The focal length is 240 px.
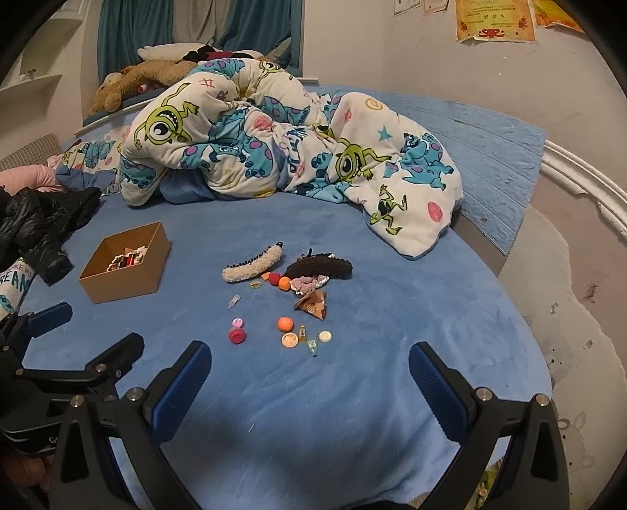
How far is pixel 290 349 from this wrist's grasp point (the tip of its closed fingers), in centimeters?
23.1

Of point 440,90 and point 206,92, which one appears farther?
point 440,90

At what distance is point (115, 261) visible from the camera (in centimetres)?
48.7

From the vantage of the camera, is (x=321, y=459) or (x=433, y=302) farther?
(x=433, y=302)

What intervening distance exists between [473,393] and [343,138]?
2.655 feet

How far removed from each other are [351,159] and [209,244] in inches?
20.92

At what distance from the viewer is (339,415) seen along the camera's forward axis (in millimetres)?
267

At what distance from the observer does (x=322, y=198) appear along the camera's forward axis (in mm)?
740

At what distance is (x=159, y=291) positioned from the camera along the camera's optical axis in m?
0.44

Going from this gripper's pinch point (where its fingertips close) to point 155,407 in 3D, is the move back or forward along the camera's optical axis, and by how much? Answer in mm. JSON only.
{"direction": "back", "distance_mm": 71}

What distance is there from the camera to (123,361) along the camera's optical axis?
0.346 ft

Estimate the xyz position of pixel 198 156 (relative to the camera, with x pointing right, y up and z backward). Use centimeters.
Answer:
(-34.2, 35.3, -62.7)

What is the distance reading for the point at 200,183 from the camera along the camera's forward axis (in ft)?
2.40

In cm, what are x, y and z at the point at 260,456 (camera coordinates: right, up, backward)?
(-5.8, -22.6, -22.5)

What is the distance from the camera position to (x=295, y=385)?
0.30 meters

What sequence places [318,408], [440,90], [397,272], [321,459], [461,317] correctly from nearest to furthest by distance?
[321,459], [318,408], [461,317], [397,272], [440,90]

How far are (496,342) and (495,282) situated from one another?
0.19m

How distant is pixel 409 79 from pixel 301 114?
597 mm

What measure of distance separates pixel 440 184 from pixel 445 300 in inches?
14.41

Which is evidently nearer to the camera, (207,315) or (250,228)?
(207,315)

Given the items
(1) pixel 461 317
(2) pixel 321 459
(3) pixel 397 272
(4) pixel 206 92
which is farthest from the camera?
(4) pixel 206 92

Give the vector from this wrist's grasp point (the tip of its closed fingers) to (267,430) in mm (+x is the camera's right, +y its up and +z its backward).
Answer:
(-54, -164, -123)

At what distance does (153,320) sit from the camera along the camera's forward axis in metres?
0.38

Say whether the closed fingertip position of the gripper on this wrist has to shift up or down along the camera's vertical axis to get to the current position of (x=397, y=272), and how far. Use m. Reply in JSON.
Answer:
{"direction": "up", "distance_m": 0.033}

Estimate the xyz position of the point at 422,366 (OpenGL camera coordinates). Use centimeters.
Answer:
(5.2, -4.3, -9.5)

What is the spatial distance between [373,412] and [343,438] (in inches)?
2.09

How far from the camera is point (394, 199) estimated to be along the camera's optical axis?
56.0cm
